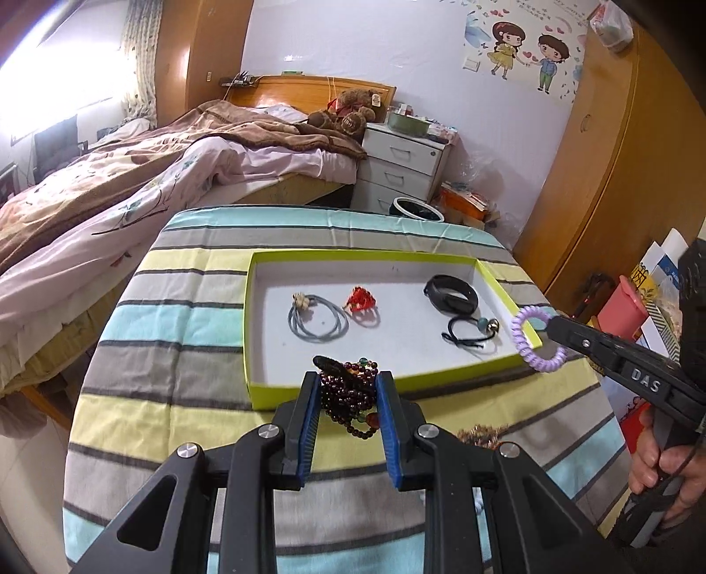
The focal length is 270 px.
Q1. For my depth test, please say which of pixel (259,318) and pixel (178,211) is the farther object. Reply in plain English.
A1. For pixel (259,318) versus pixel (178,211), the deeper object is pixel (178,211).

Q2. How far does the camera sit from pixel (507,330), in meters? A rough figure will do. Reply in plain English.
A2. The camera is separated from pixel (507,330) by 0.28 metres.

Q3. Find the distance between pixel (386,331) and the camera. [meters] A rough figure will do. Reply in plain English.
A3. Pixel (386,331) sits 0.25 metres from the camera.

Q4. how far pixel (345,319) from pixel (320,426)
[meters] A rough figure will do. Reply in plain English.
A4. The vector from pixel (345,319) to pixel (320,426) has a length of 0.10 metres.

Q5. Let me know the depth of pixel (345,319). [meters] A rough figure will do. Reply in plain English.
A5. Relative to the camera, pixel (345,319) sits at a depth of 0.25 metres.

